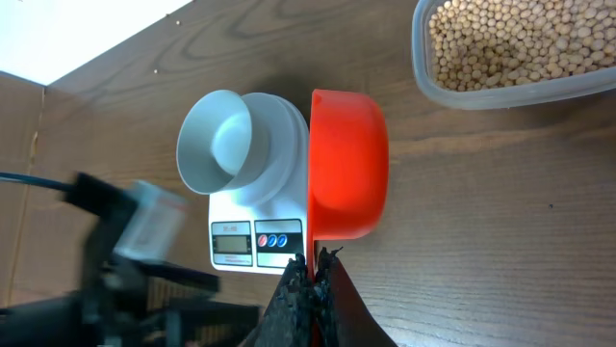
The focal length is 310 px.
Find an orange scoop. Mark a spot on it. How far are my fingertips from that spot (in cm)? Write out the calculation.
Where the fingertips would meet: at (304, 286), depth ≈ 9.5 cm
Orange scoop: at (349, 148), depth ≈ 9.6 cm
Ahead = object depth - fingertip depth = 9.6 - 9.5 = 0.1 cm
Right of the fingertips ≈ 1.4 cm
Down from the fingertips ≈ -4.2 cm
Total distance = √(ahead² + right² + down²) = √(0.1² + 1.4² + (-4.2)²) = 4.4 cm
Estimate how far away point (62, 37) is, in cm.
65.8
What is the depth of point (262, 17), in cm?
46.1
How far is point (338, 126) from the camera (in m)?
0.097
